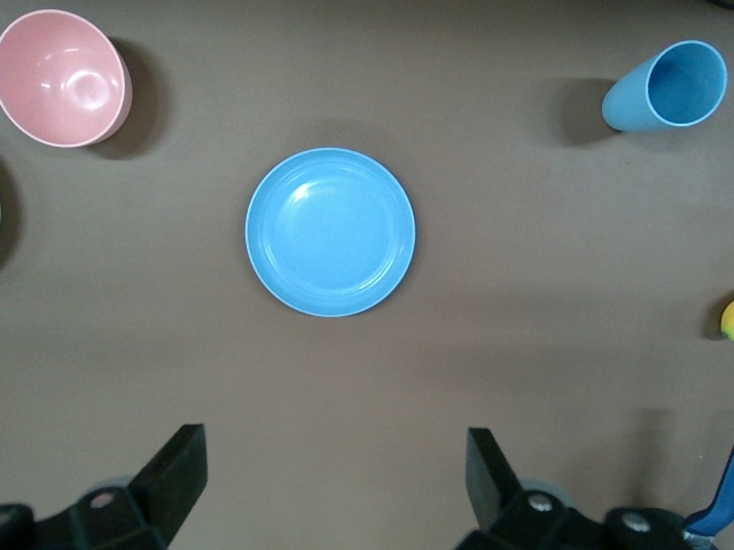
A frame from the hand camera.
Estimate the blue plate near column 330, row 232's real width, not how big it looks in the image. [millimeters] About 202mm.
